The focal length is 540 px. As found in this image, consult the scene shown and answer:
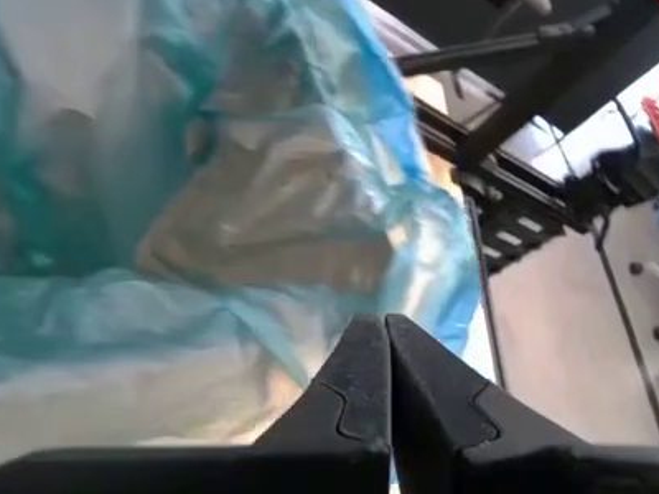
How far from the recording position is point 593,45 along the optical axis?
593 mm

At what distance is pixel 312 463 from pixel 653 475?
0.023m

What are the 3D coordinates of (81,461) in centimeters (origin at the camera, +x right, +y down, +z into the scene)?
(-1.6, 1.4, 3.4)

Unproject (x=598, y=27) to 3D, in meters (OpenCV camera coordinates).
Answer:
(0.297, -0.243, 0.579)

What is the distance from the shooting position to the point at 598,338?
226.0 cm

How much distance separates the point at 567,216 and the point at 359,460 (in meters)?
0.883

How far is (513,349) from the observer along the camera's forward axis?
1.903m

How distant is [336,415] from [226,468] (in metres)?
0.031

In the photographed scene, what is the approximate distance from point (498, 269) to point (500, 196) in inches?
7.37

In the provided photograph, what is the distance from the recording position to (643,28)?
56.8cm

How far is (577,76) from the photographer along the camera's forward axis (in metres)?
0.624

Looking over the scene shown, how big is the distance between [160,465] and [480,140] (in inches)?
29.07

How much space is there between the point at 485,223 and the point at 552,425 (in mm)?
800

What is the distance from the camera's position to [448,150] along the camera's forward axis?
2.416ft

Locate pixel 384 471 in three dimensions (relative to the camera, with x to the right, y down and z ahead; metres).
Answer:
(0.004, 0.015, 0.035)

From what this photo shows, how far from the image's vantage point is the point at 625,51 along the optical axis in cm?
61.4

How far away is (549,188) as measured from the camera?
2.762ft

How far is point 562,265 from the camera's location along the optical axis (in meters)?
2.422
